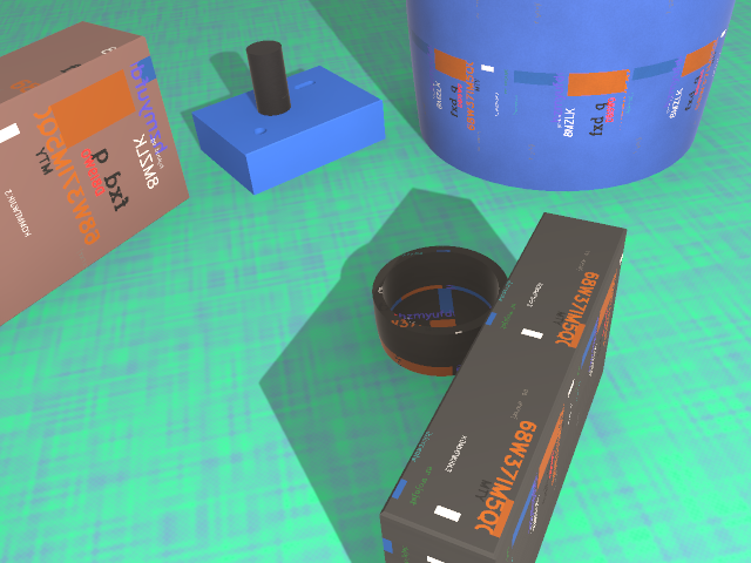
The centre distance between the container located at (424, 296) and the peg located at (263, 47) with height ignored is 7.1 inches.
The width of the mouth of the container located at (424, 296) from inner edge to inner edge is 1.8 inches.
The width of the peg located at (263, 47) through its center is 0.7 inches.
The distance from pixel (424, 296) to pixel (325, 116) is 5.4 inches.
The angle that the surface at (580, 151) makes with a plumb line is 4°.
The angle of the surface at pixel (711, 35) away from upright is 2°.
